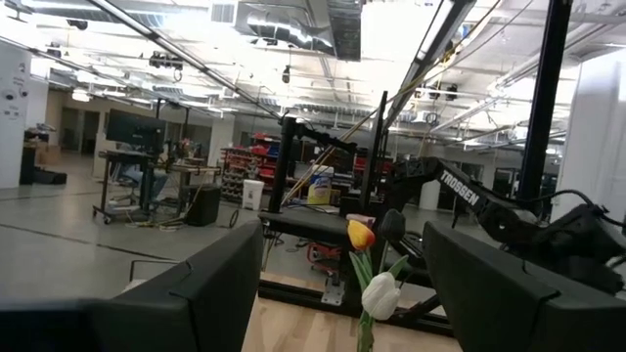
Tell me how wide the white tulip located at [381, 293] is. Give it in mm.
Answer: 33 millimeters
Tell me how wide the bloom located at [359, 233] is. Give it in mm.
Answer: 35 millimeters
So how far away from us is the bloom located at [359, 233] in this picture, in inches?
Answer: 17.4 inches
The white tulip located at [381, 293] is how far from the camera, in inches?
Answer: 12.2 inches
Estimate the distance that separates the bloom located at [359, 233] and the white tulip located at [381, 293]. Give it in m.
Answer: 0.138 meters
